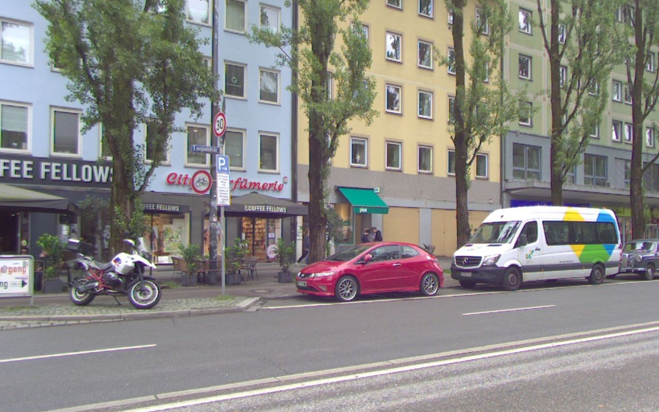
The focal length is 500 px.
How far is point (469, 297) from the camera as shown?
12139 millimetres

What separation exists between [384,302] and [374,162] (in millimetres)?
16135

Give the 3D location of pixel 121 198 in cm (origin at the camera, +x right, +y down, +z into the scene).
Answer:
(-604, -20, 1457)

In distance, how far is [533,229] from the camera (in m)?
15.8

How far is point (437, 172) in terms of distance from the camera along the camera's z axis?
2883cm

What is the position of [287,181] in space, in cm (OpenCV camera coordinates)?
(-201, -111, 2409)

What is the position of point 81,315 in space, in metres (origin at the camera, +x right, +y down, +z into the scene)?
(-4.62, 1.97, 9.29)

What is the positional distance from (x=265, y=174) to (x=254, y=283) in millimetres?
9382

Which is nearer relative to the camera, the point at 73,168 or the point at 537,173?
the point at 73,168

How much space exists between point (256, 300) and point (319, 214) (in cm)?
668

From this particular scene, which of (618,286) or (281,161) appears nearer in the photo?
(618,286)

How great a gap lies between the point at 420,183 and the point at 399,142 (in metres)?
2.52

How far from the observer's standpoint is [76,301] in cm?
1052

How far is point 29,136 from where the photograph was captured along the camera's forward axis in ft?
61.6

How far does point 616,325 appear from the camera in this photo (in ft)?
24.8

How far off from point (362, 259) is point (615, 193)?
30.4 m

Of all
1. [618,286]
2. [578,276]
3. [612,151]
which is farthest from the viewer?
[612,151]

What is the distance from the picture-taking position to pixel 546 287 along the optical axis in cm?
1463

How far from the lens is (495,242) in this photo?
15.1 m

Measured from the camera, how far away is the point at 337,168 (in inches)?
1005

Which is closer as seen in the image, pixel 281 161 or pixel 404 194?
pixel 281 161

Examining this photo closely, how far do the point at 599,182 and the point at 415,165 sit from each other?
47.9 ft

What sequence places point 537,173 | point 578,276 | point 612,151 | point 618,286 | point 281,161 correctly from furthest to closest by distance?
point 612,151
point 537,173
point 281,161
point 578,276
point 618,286
